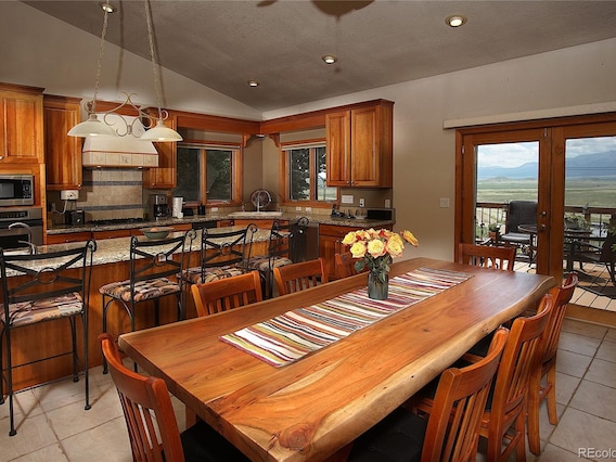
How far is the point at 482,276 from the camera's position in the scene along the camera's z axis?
106 inches

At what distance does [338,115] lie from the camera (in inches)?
219

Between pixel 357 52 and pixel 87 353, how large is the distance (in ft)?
12.6

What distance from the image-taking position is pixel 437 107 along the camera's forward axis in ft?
16.0

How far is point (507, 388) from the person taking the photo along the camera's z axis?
147cm

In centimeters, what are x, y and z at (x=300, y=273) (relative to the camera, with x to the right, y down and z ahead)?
(-4, 25, 241)

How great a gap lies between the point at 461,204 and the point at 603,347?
1.96 meters

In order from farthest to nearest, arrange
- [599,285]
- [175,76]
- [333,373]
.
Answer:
[175,76] > [599,285] > [333,373]

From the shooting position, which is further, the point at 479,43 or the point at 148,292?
the point at 479,43

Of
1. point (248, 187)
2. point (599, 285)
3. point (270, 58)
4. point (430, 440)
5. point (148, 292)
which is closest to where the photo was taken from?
point (430, 440)

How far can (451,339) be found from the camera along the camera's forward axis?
1.58 metres

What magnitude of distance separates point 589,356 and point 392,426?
2582mm

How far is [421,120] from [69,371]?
4377 mm

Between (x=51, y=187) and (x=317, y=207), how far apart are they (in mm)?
3564

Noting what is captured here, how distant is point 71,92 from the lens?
16.4 ft

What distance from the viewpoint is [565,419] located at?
94.3 inches

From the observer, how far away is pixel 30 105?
426 centimetres

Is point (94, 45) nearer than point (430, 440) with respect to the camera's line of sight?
No

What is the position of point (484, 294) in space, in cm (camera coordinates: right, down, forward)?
(94, 34, 224)

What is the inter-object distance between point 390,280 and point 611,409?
150 cm

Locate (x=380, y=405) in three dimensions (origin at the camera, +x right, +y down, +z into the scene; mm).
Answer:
(199, 481, 1151)

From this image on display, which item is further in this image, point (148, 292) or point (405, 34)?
point (405, 34)

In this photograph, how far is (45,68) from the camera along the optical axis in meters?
4.80
